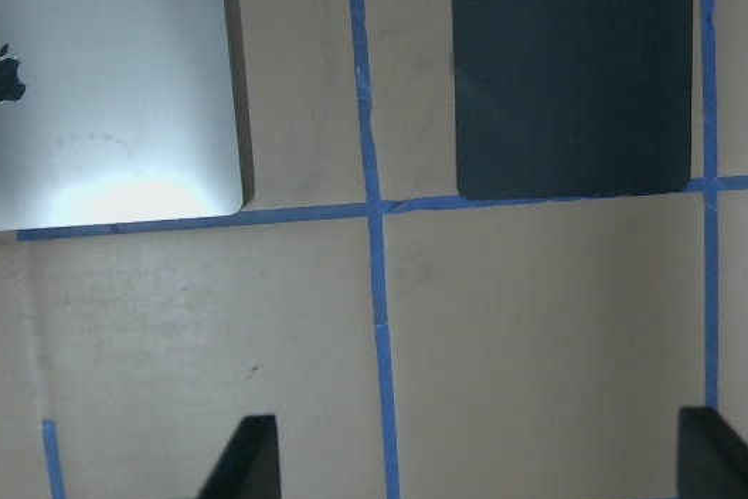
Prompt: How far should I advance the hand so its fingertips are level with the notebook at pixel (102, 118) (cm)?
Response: 29.2

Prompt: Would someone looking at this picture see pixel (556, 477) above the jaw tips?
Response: no

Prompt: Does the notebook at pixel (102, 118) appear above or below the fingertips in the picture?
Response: above

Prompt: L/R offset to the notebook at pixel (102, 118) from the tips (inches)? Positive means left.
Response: 9.0

